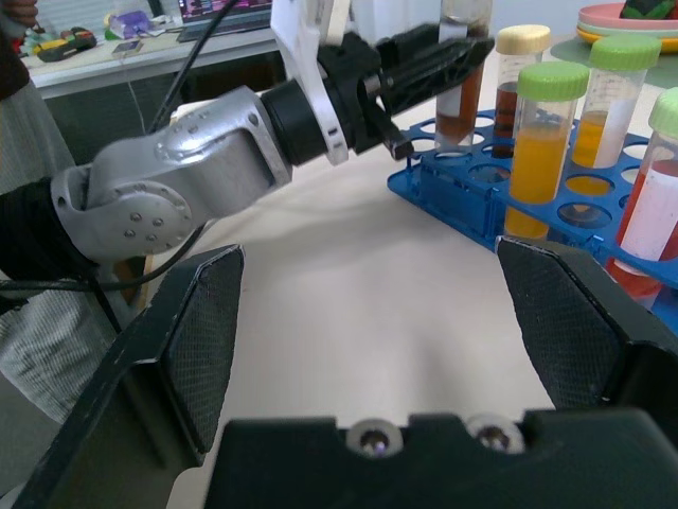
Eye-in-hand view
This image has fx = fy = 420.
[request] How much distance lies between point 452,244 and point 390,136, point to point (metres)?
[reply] 0.103 metres
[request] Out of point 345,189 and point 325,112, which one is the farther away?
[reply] point 345,189
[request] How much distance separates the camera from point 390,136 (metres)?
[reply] 0.222 metres
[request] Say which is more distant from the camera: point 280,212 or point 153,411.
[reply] point 280,212
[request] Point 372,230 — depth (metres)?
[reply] 0.315 metres
